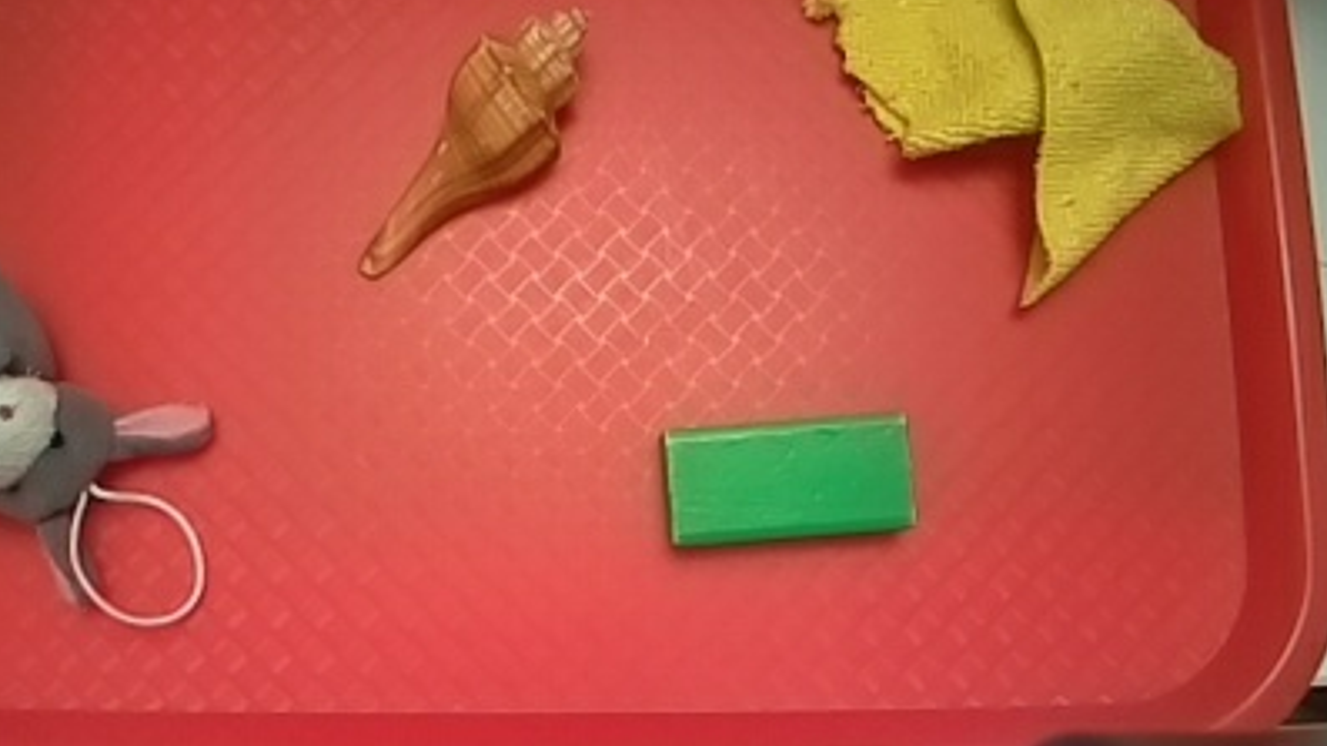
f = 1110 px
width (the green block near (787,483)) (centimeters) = 2.9
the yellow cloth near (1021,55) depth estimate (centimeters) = 27.6
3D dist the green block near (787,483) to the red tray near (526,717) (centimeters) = 8.9
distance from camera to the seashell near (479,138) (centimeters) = 27.9
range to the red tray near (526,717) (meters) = 0.282
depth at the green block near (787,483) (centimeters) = 27.7
